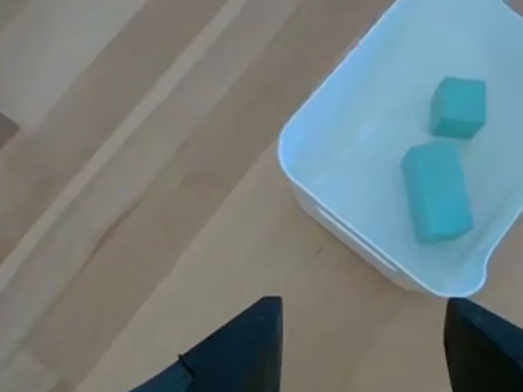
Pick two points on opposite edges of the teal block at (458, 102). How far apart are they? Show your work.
Physical size ≈ 4.1 cm
Endpoints: (458, 78), (458, 138)
Size in the image = 138 - 78 = 60 px
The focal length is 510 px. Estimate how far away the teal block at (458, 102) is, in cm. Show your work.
Depth = focal length × physical size / size in the image = 510 × 4.1 / 60 = 34.9 cm
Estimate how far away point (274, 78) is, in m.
0.384
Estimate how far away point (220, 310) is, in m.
0.348
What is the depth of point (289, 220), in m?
0.364
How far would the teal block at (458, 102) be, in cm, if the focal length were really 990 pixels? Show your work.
Depth = focal length × physical size / size in the image = 990 × 4.1 / 60 = 67.6 cm
